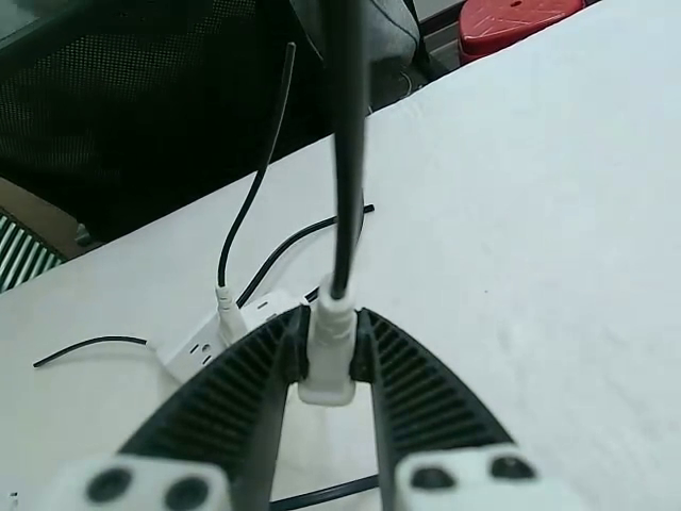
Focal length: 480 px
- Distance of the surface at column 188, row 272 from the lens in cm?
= 39.0
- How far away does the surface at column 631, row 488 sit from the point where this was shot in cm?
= 18.4
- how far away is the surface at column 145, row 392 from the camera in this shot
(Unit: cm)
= 31.9
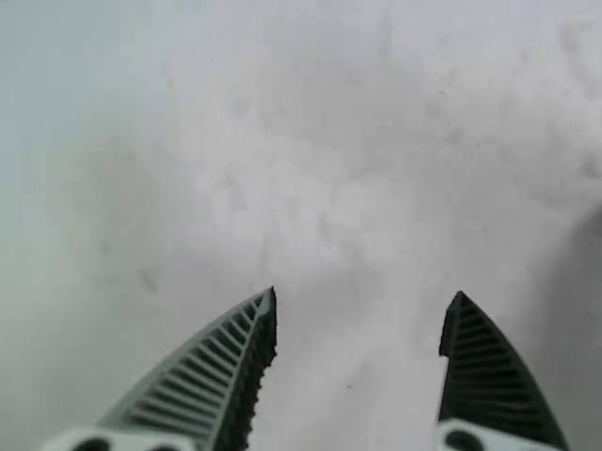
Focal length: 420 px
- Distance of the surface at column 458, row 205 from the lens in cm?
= 16.0
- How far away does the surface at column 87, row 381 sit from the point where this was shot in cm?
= 18.1
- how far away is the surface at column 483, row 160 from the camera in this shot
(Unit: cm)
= 16.1
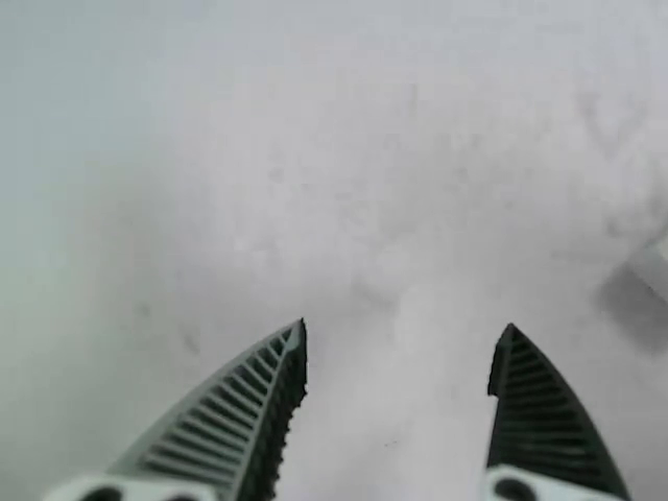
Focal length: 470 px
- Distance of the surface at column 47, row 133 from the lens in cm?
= 24.5
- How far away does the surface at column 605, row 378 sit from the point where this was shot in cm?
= 16.7
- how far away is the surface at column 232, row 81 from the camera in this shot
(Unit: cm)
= 22.6
